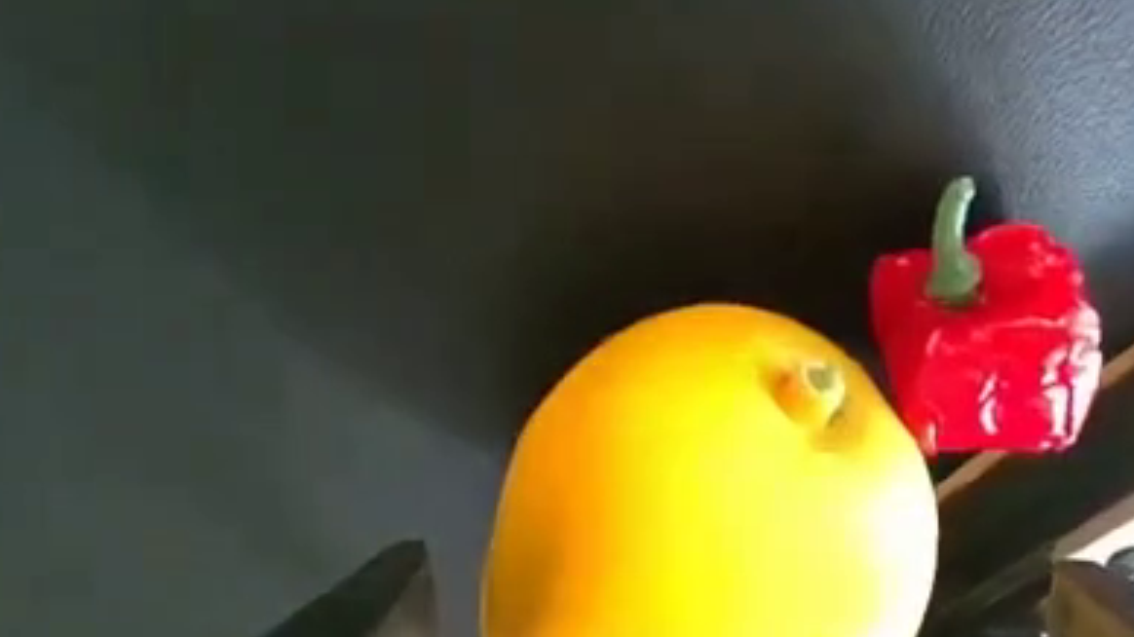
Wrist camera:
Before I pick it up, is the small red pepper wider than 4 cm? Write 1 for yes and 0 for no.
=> 0
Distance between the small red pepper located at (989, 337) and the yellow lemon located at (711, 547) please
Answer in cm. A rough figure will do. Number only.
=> 4
